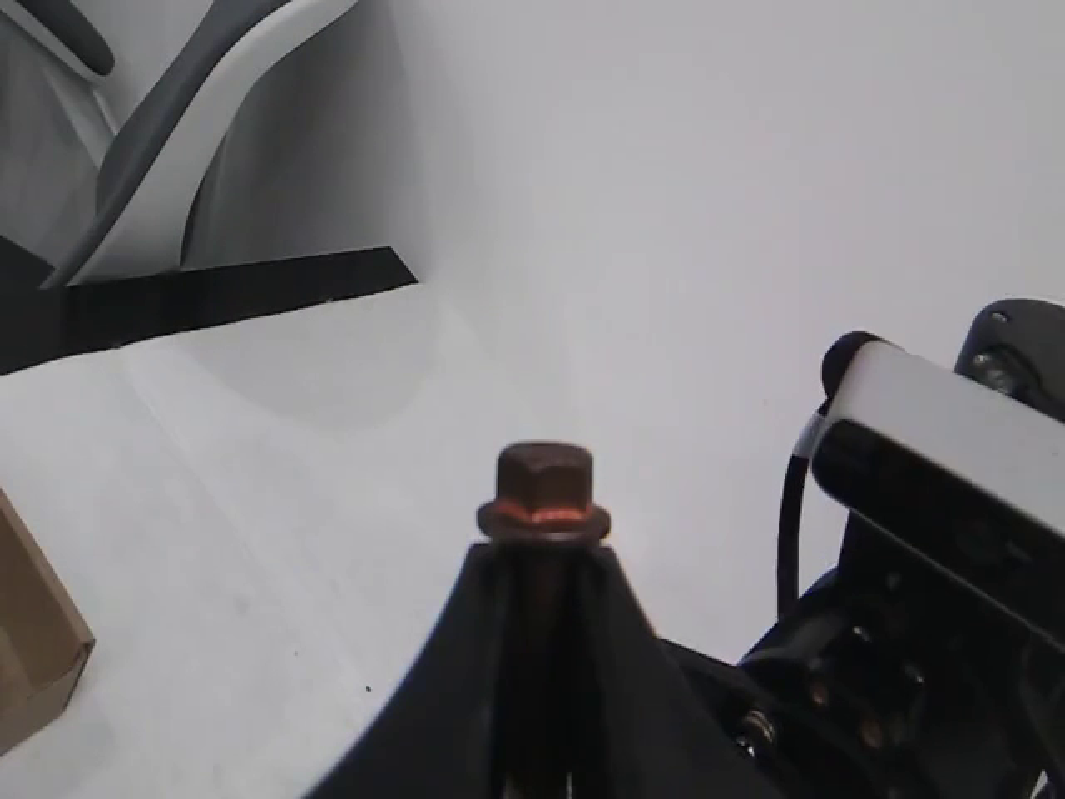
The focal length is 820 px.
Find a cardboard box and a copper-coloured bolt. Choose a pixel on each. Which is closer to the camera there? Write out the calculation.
Cardboard box: pixel (45, 640), depth ≈ 34.4 cm
Copper-coloured bolt: pixel (541, 506), depth ≈ 10.7 cm
Compare the depths: 10.7 < 34.4
Closer: copper-coloured bolt
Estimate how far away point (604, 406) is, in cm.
64.0
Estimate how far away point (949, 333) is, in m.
0.50
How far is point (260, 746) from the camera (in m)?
0.38
